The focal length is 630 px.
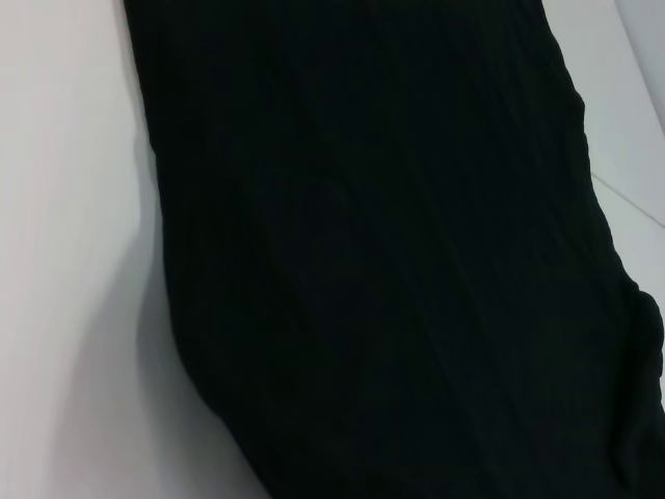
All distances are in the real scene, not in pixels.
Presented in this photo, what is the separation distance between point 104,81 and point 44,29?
0.03 meters

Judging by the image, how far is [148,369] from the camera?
207 mm

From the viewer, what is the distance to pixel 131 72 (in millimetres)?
248

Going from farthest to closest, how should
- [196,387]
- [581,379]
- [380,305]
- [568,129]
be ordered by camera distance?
1. [568,129]
2. [581,379]
3. [380,305]
4. [196,387]

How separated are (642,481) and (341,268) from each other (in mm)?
310

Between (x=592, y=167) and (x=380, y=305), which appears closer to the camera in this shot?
(x=380, y=305)

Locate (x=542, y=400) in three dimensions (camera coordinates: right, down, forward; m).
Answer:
(0.130, 0.088, 0.382)

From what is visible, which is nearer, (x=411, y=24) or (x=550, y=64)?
(x=411, y=24)

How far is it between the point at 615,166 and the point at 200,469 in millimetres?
644

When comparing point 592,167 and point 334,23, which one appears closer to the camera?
point 334,23

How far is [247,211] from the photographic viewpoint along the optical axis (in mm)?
250

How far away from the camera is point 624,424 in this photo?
45.4cm

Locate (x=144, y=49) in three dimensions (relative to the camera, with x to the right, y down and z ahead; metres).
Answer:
(-0.071, -0.081, 0.252)

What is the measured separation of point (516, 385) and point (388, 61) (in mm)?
211

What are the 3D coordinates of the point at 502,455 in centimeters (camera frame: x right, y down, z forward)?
(9.1, 10.4, 32.7)

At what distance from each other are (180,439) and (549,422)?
0.25 meters

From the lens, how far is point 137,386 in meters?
0.20

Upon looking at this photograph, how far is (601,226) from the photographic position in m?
0.57

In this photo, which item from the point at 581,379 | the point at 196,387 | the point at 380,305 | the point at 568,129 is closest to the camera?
the point at 196,387

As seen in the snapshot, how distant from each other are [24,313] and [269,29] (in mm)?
191

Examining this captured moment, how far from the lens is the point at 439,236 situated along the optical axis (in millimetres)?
360

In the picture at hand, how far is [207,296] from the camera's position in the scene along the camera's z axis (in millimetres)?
228

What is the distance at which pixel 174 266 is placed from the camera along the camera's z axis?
22.7cm
